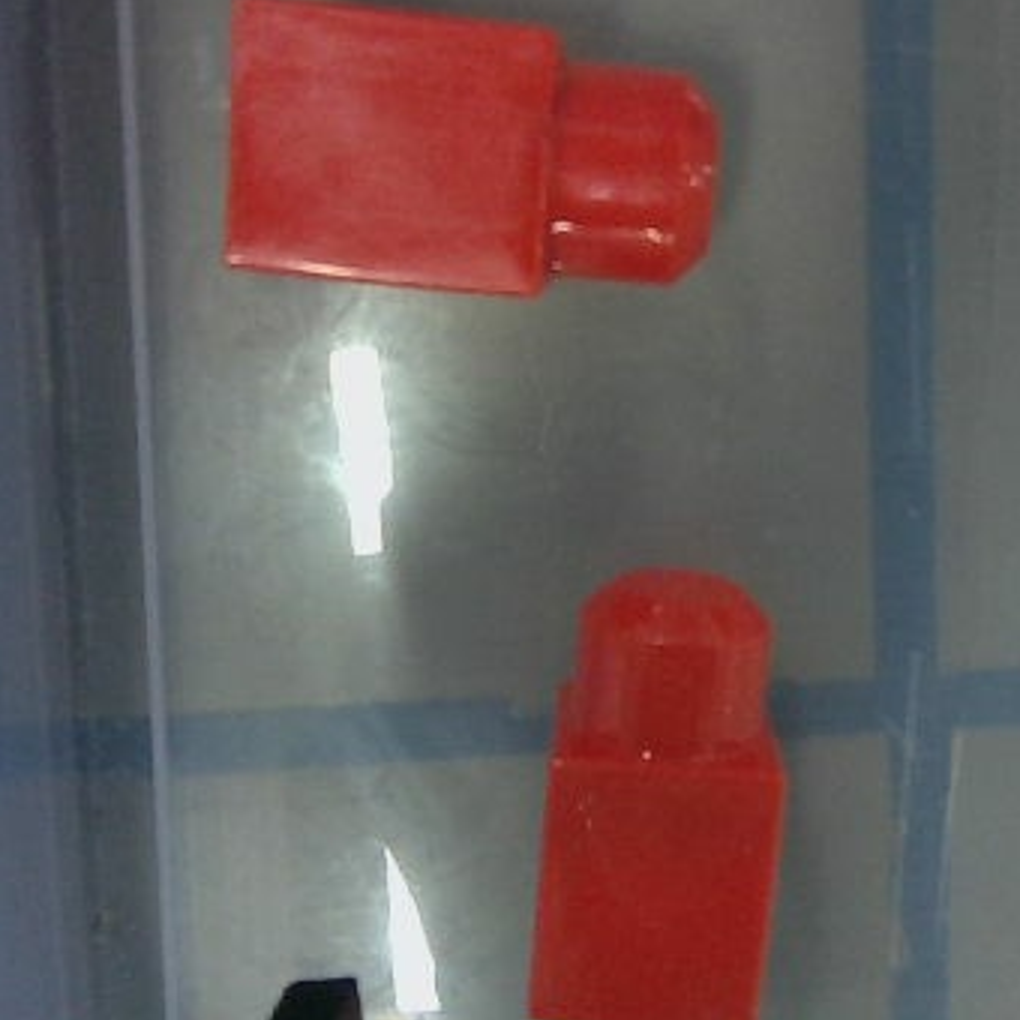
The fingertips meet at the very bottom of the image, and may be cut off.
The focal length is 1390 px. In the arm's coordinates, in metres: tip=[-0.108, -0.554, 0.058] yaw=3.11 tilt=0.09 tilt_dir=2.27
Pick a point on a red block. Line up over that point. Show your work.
Red block: pixel (667, 769)
Where the gripper would land: (756, 909)
Gap right in the image ≈ -0.012 m
Gap up in the image ≈ 0.019 m
Image right, in the arm's axes = (cos(yaw), sin(yaw)) = (cos(3.11), sin(3.11)) = (-1.000, 0.032)
Image up, in the arm's axes = (-sin(yaw), cos(yaw)) = (-0.032, -1.000)
Move = gap right · image right + gap up · image up = -0.012 · (-1.000, 0.032) + 0.019 · (-0.032, -1.000) = (0.011, -0.019) m
Target = tip + move = (-0.108, -0.554) + (0.011, -0.019) = (-0.097, -0.573) m
Distance to move = √(0.011² + (-0.019)²) = 0.022 m
Lined up to begin with (within 0.02 m)? 0.022 ≥ 0.02, so no
